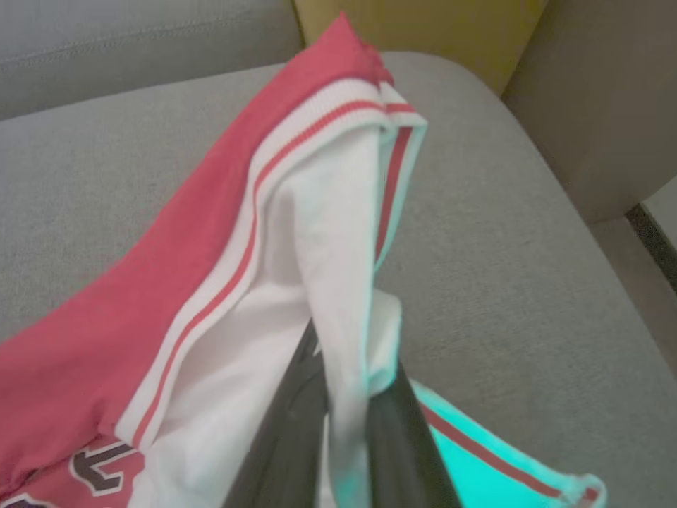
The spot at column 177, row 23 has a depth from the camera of 17.9 in.
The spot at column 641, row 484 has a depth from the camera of 7.3 in.
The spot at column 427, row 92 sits 13.8 in from the camera.
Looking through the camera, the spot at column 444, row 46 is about 18.0 in away.
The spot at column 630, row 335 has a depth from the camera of 9.0 in.
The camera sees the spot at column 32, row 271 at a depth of 9.2 in.
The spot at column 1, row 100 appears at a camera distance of 17.0 in.
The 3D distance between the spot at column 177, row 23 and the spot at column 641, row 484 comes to 24.9 in.
